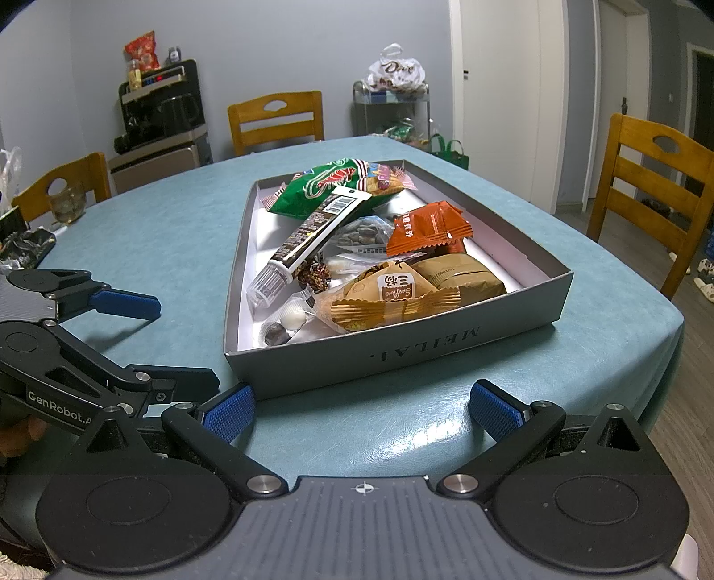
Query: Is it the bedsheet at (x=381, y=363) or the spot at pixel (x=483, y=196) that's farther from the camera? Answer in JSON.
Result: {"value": null}
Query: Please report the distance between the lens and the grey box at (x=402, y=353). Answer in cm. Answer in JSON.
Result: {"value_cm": 15.6}
